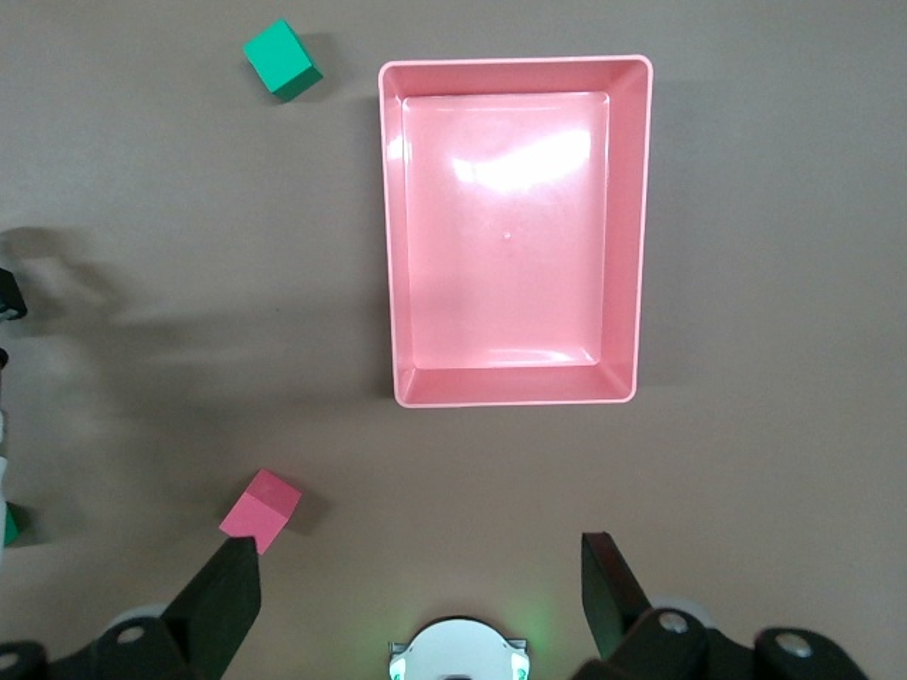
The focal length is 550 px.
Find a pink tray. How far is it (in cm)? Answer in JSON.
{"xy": [517, 156], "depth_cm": 58.6}
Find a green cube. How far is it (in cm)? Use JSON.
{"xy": [275, 53], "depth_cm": 51.9}
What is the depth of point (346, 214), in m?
0.603
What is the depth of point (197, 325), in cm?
63.3
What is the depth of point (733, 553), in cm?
70.7
